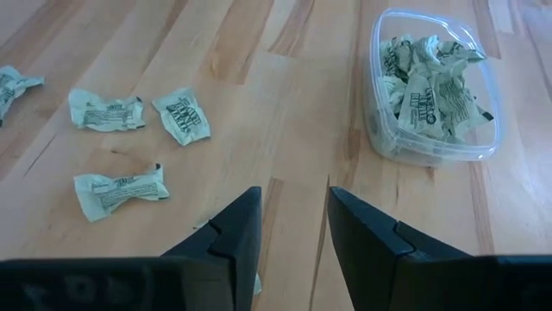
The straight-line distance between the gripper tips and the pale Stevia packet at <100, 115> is 0.18 metres.
